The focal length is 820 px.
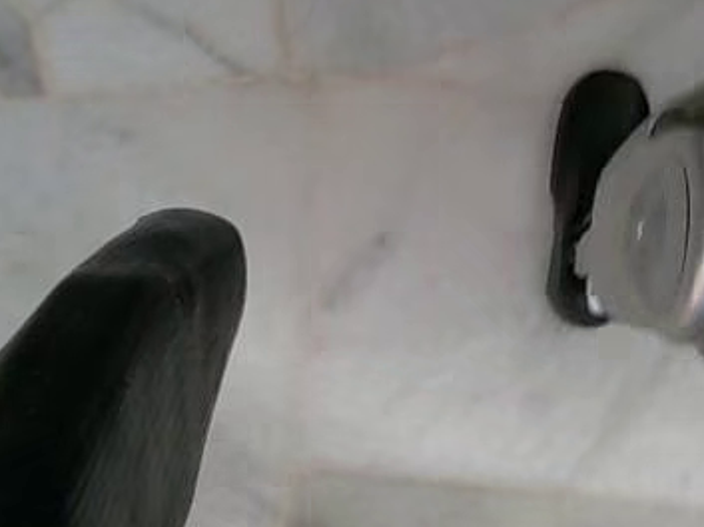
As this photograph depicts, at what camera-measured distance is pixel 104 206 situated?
26.04 inches

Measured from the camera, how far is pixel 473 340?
0.639 meters

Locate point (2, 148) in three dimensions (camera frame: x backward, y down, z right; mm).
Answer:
(-666, -91, -271)

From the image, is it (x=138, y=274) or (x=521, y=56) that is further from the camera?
(x=521, y=56)

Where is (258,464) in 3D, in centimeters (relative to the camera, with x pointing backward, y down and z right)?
(-68.4, 16.0, -7.4)

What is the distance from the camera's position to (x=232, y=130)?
2.071 feet

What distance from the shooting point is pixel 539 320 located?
628 mm

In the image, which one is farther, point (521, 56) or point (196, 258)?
point (521, 56)

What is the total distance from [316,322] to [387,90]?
18.9 cm

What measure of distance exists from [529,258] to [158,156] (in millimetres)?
296

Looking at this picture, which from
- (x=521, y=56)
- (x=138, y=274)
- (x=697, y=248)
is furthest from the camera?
(x=521, y=56)

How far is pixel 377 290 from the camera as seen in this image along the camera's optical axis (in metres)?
0.641

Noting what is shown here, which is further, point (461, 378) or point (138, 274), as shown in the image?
point (461, 378)

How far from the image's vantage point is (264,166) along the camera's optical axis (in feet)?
2.079

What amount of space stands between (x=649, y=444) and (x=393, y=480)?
20.5 cm

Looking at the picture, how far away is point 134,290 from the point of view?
7.8 cm

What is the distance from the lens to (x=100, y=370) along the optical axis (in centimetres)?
6.9

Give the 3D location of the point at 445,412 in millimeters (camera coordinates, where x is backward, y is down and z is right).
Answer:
(-654, 117, 75)

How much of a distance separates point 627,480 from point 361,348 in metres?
0.236

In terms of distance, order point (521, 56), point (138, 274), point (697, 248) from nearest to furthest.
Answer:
point (138, 274)
point (697, 248)
point (521, 56)

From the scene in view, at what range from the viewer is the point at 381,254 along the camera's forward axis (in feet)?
2.082

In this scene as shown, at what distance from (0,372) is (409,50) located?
1.832 feet

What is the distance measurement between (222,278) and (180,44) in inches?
22.22
